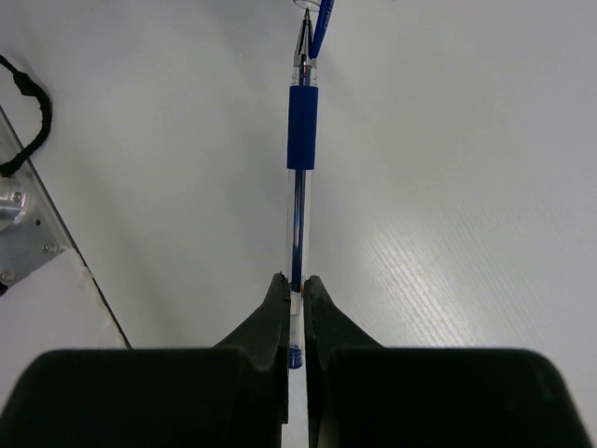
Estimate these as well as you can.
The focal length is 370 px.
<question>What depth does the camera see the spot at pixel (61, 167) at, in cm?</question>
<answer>38.4</answer>
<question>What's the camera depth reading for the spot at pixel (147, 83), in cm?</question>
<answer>37.0</answer>
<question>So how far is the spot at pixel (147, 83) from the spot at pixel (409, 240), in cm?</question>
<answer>30.2</answer>
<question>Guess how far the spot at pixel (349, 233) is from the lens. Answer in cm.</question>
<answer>34.2</answer>
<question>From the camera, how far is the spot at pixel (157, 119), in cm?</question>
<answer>36.9</answer>
